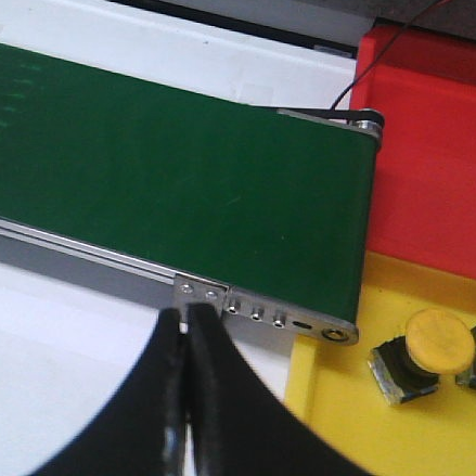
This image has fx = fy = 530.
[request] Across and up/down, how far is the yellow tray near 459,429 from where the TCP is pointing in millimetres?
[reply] Right 176 millimetres and down 191 millimetres.
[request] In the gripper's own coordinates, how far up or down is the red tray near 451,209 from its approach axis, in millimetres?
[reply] Down 89 millimetres.
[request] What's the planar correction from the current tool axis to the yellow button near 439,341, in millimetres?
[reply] Right 143 millimetres and down 110 millimetres.
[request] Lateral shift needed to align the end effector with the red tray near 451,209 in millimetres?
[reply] Right 216 millimetres.
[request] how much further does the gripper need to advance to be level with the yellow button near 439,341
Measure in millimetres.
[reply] 163 millimetres.
